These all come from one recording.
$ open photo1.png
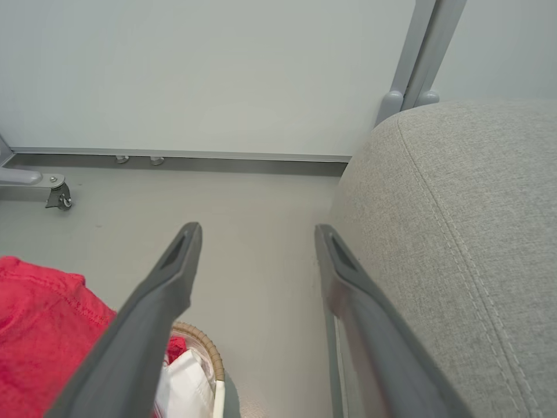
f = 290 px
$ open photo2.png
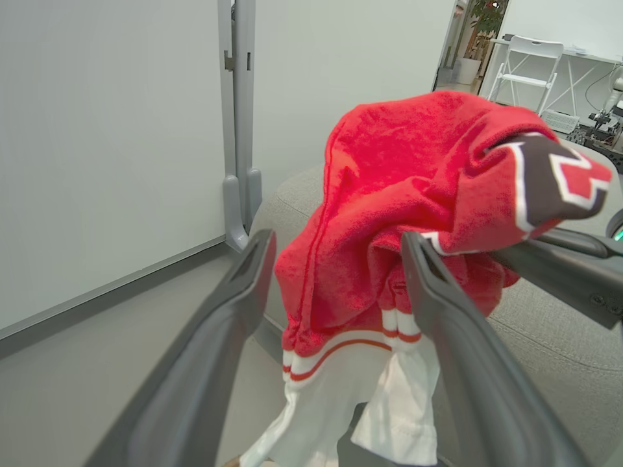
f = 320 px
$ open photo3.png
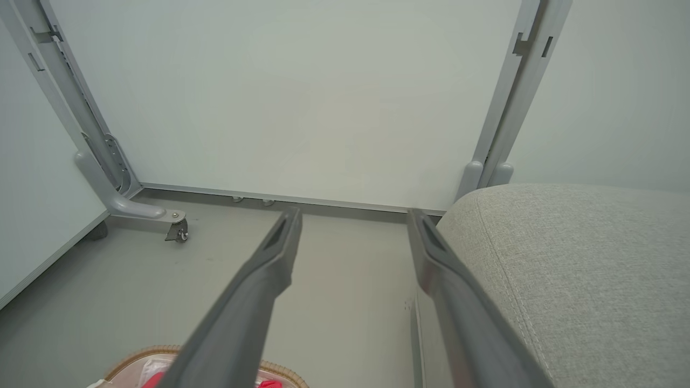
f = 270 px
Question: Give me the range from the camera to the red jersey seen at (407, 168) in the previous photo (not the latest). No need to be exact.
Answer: I'd estimate 15cm.

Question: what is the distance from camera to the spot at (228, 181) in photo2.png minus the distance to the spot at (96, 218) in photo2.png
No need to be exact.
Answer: 16cm, approximately.

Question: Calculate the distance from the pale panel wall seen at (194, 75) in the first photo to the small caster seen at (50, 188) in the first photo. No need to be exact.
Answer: Roughly 40cm.

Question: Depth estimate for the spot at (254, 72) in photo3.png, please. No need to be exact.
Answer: That's 53cm.

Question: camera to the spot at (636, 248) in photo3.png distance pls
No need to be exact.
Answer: Close to 23cm.

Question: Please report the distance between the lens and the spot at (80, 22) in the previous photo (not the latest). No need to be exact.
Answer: Close to 41cm.

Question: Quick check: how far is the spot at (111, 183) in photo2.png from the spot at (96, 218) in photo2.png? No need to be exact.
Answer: Around 7cm.

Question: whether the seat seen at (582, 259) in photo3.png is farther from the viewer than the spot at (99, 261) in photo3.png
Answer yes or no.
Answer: No

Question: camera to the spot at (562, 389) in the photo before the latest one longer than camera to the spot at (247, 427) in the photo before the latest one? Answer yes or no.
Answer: No

